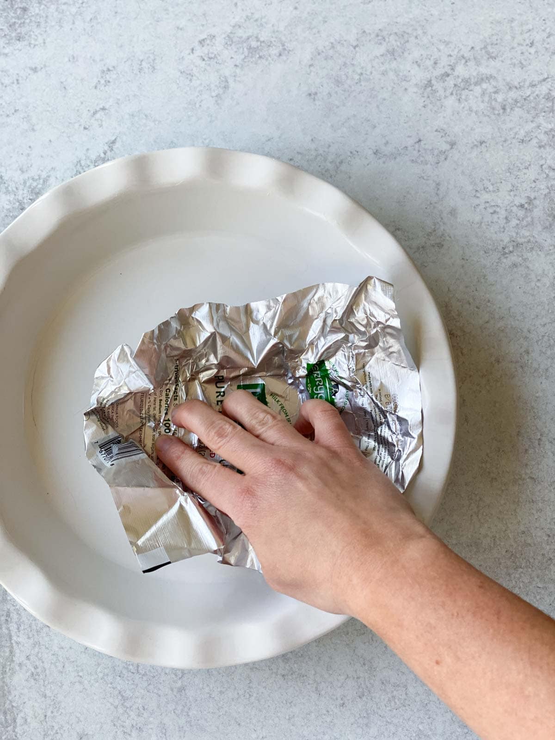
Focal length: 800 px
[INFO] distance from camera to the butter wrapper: 43 cm
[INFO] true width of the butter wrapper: 17 cm
